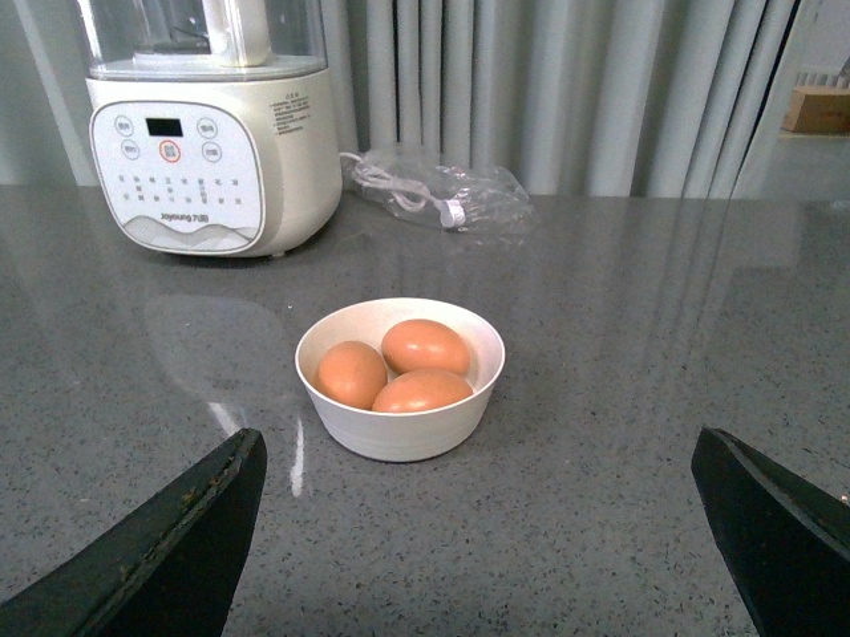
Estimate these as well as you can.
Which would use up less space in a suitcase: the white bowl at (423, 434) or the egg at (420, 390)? The egg.
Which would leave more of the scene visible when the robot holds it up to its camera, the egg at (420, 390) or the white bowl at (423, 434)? The egg.
